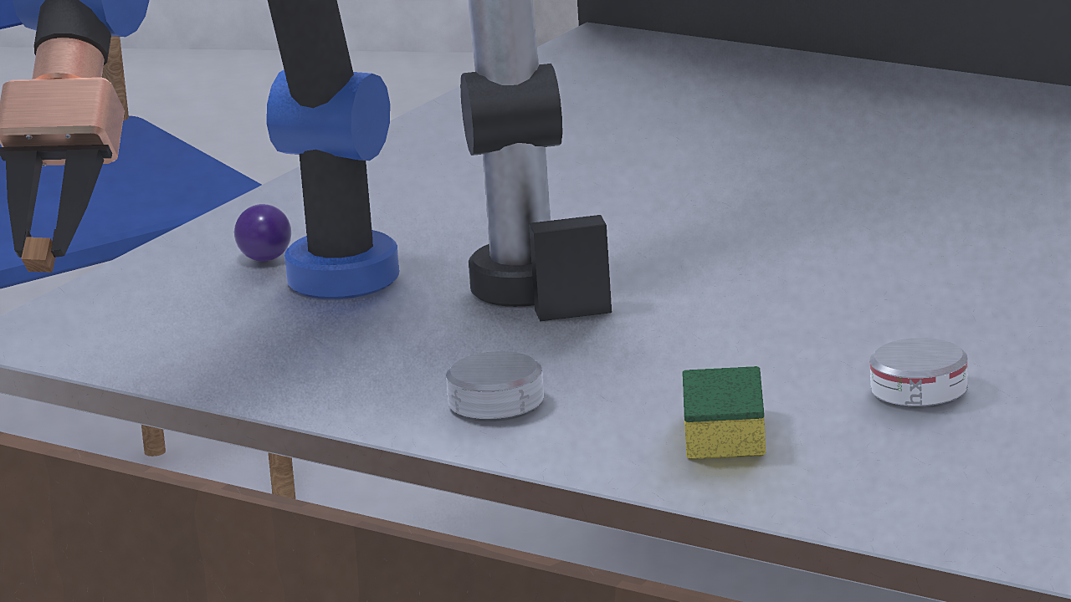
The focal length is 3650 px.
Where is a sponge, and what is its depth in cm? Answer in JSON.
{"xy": [724, 413], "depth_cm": 307.3}
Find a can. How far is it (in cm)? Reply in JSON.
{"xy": [494, 385], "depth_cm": 318.1}
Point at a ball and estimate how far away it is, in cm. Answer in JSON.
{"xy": [263, 232], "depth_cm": 357.6}
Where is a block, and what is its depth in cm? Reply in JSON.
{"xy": [38, 255], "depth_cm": 301.7}
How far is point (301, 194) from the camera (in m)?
3.791
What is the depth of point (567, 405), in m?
3.218
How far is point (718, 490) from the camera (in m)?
3.027
